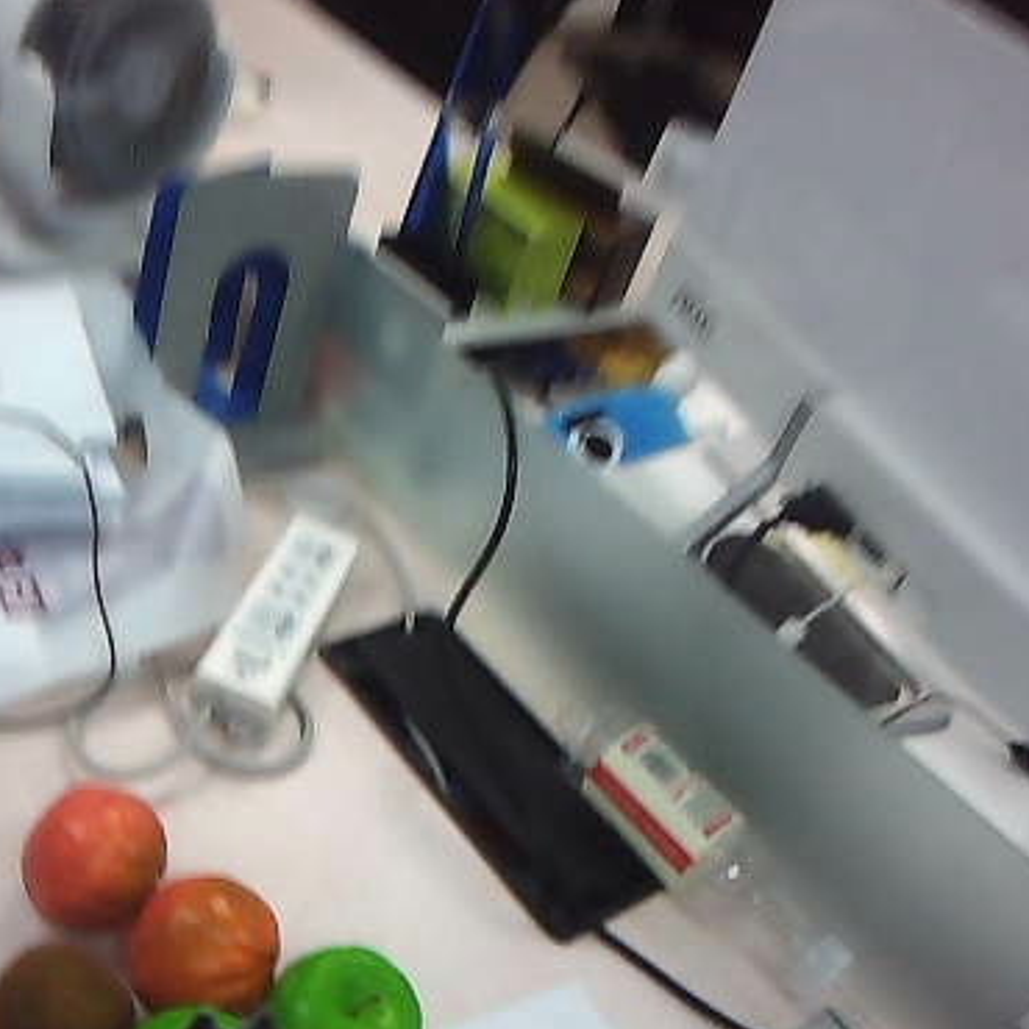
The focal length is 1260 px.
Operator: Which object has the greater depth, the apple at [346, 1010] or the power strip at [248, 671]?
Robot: My answer is the power strip.
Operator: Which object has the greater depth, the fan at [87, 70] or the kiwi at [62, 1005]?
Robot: My answer is the fan.
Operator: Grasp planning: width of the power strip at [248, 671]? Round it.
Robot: My estimate is 2 in.
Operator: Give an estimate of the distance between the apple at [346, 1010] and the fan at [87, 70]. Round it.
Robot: Around 29 in.
